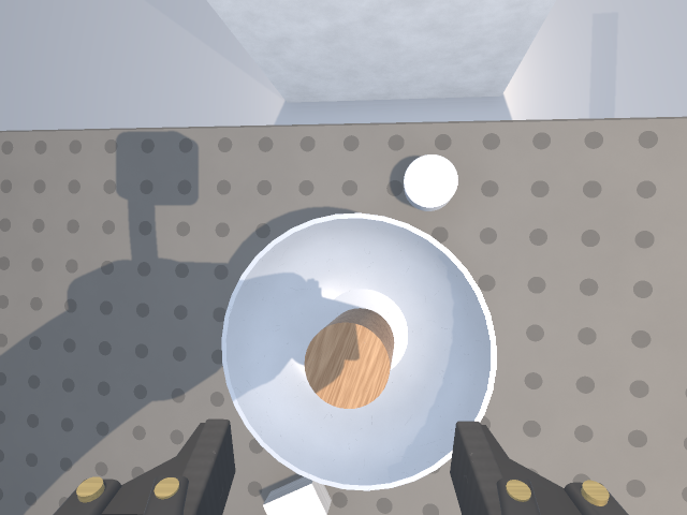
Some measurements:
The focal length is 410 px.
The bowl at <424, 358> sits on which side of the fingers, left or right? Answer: Right
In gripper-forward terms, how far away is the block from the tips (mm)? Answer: 134 millimeters
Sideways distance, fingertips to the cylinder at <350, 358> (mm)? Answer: Right: 4 millimeters
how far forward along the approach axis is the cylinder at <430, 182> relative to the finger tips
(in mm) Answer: 192 millimeters
